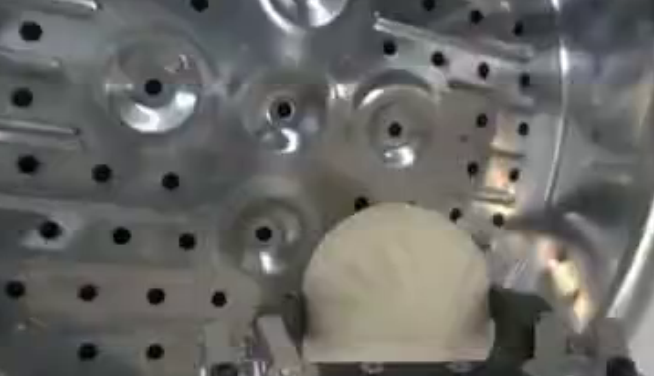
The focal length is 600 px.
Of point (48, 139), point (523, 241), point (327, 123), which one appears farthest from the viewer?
point (523, 241)

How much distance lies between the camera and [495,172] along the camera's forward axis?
278 millimetres

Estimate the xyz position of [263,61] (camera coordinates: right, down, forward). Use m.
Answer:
(-0.025, -0.051, 0.238)

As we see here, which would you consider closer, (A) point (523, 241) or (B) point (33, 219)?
(B) point (33, 219)

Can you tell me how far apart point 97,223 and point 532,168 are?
0.630 feet

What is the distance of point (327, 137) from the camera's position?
250 millimetres

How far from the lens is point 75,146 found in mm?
223

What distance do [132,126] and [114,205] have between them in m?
0.030

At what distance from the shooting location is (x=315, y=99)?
24.6 centimetres

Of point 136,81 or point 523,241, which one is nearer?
point 136,81

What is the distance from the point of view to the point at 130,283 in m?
0.237

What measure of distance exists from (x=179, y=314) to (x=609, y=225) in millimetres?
183

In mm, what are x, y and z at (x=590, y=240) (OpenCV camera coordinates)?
(117, 23, 256)

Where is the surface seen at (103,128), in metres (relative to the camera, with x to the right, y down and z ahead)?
(-0.082, -0.022, 0.224)

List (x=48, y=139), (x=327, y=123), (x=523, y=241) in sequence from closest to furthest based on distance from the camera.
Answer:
(x=48, y=139) → (x=327, y=123) → (x=523, y=241)

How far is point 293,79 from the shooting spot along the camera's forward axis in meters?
0.243

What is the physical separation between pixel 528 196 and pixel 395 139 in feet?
0.247

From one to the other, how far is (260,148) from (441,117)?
8.2 cm

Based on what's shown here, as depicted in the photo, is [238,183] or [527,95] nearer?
[238,183]

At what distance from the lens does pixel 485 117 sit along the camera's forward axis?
0.277 m

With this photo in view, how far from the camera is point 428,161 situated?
0.265m

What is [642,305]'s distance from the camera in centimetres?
22.6

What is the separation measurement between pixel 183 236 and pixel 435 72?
0.128 meters
